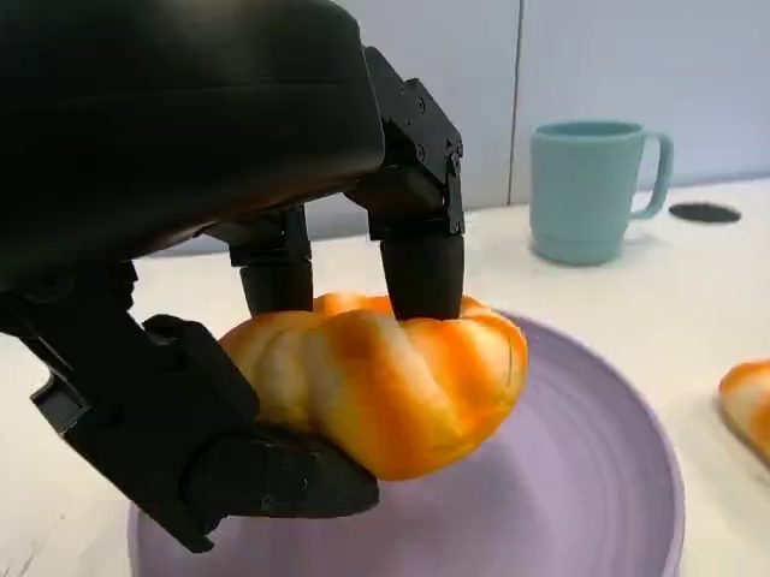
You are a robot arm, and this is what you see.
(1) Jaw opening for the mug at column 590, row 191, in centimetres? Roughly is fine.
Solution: 10 centimetres
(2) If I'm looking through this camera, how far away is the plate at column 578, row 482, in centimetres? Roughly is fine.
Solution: 18 centimetres
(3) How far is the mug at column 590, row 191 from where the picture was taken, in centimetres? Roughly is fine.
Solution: 32 centimetres
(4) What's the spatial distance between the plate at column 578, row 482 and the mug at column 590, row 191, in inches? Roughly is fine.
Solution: 8 inches
